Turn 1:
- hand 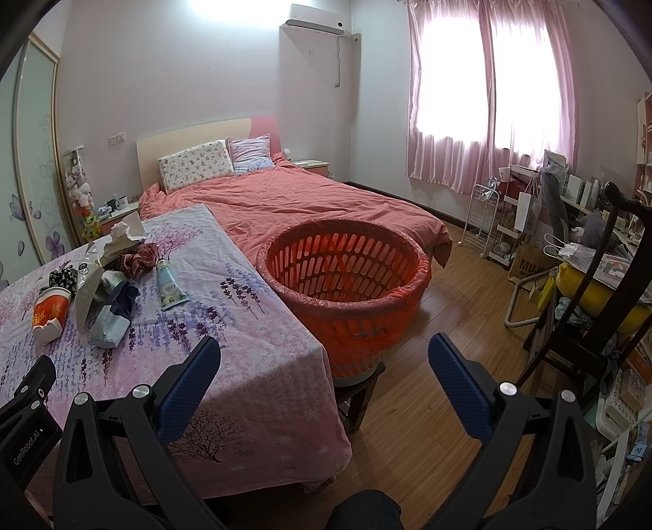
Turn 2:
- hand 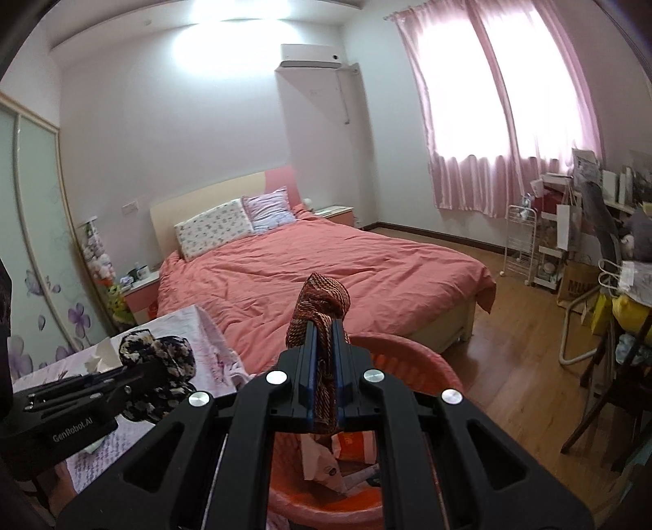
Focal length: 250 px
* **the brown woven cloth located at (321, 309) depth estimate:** 0.133 metres
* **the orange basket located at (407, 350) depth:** 0.310 metres
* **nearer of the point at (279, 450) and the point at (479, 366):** the point at (279, 450)
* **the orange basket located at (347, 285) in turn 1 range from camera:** 0.564 metres
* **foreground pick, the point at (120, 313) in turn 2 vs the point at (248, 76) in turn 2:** the point at (120, 313) in turn 2
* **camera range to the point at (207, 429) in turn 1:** 0.173 metres
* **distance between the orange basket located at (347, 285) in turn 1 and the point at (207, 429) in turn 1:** 0.433 metres
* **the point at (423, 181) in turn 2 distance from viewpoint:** 2.436 metres
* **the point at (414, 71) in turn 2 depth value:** 1.810 metres
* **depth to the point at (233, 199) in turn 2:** 2.175 metres
